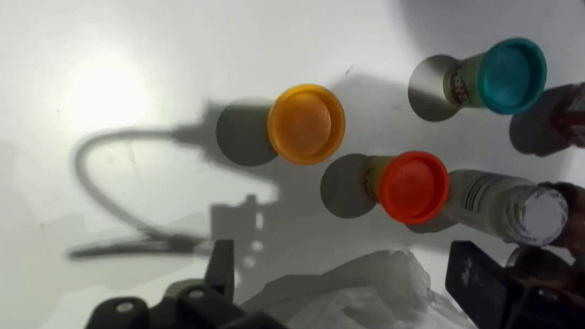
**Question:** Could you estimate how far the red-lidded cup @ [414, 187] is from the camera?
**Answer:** 28.1 centimeters

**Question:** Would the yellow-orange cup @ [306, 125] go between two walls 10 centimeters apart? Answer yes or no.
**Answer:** yes

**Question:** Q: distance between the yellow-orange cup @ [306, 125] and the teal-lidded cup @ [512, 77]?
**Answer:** 15.3 centimeters

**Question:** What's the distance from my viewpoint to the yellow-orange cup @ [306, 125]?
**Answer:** 25.7 centimeters

